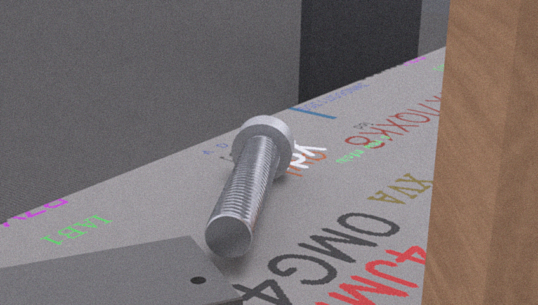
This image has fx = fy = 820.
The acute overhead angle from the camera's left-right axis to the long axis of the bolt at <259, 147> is 83°.
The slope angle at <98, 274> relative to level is 0°.
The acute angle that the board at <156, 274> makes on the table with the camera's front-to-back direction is 65°.
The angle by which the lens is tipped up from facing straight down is 70°.
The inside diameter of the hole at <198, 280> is 0.5 cm.
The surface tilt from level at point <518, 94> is 90°.
